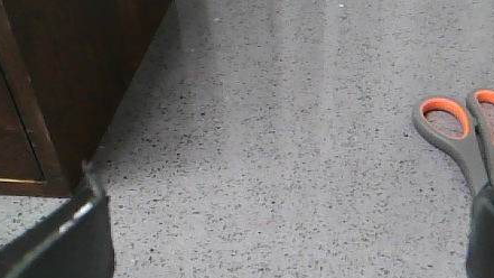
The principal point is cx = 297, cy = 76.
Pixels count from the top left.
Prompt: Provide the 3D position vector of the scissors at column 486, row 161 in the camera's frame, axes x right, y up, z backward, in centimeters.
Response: [12.3, -5.5, -35.7]

